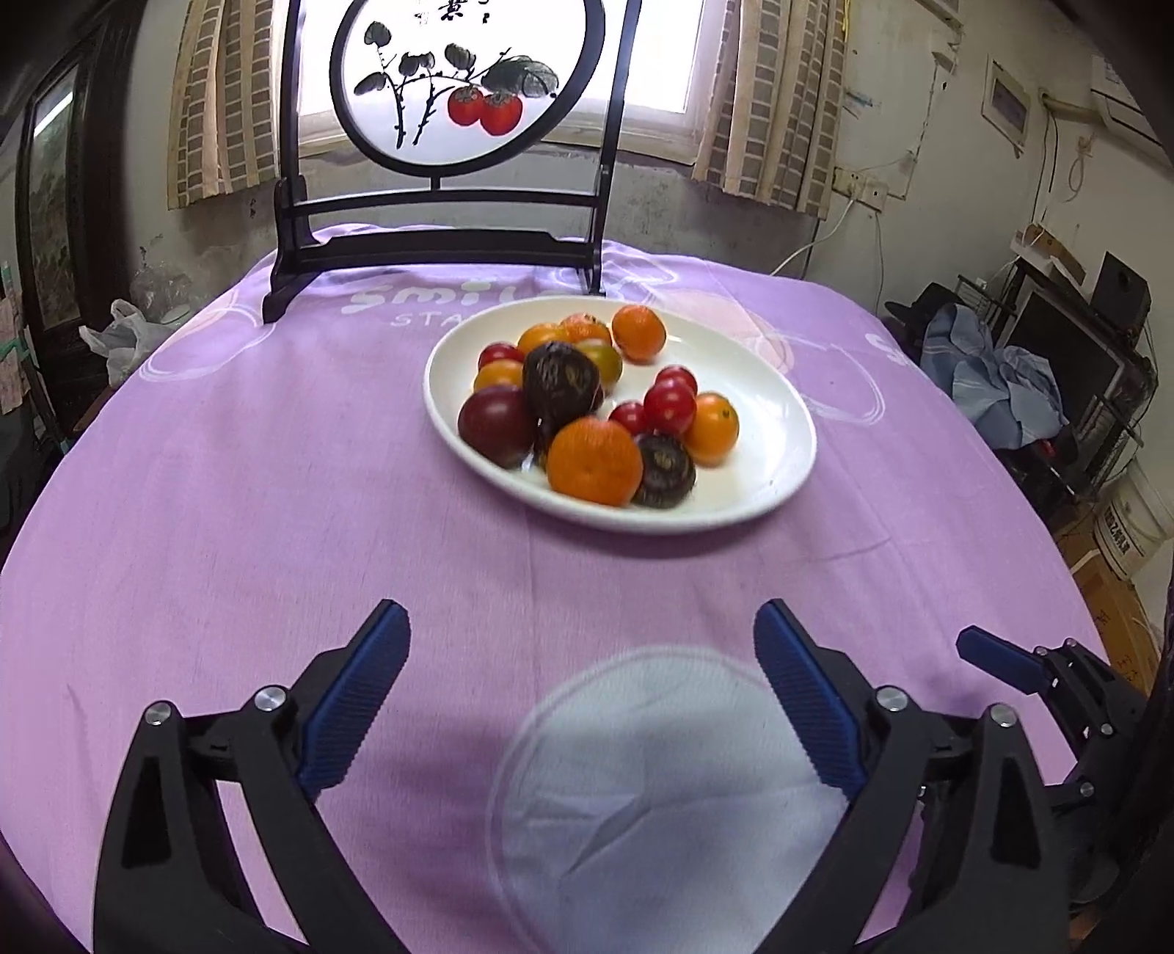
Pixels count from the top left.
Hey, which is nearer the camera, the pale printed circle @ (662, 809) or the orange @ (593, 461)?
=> the pale printed circle
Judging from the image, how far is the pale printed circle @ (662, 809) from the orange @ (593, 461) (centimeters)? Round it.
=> about 15 cm
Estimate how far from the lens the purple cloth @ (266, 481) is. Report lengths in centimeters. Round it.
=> about 22 cm
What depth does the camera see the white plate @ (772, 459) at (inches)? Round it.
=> about 11 in
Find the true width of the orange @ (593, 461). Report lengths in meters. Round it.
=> about 0.04 m
